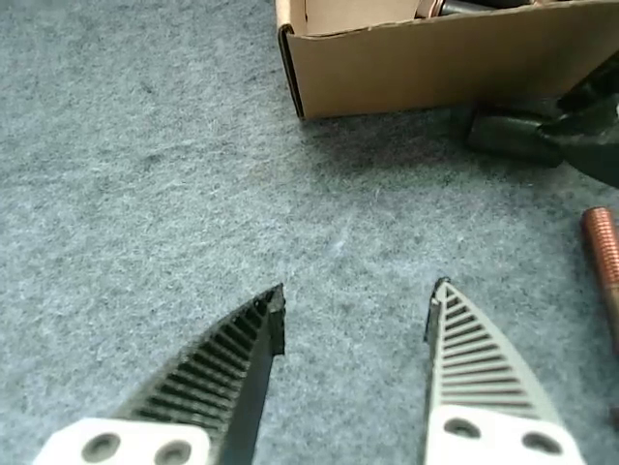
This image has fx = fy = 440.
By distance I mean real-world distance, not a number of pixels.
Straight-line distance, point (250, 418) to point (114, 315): 9.3 cm.
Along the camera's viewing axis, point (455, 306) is 11.5 cm out.
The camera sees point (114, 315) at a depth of 16.6 cm.
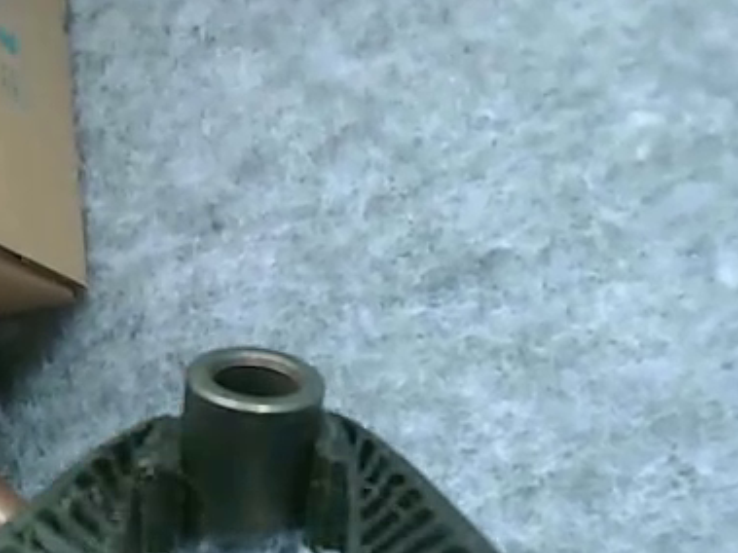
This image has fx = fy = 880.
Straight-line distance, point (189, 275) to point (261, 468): 7.6 cm.
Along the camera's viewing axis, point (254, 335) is 17.2 cm out.
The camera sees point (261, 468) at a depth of 11.1 cm.
